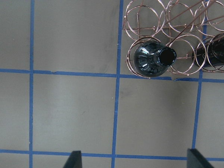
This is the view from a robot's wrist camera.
In this wrist-cam shot, is the basket @ (153,28) on the left or the right side of the fingers?
Options: left | right
-> right
How big a vertical shift, in the gripper's own frame, aims the gripper at the basket @ (153,28)?
Options: down: 7.8 inches | up: 7.8 inches
-> up: 7.8 inches
Along the approach direction, how far is the basket @ (153,28) past the fingertips?
Options: 2.8 inches | 7.9 inches | 4.7 inches | 13.3 inches
-> 13.3 inches
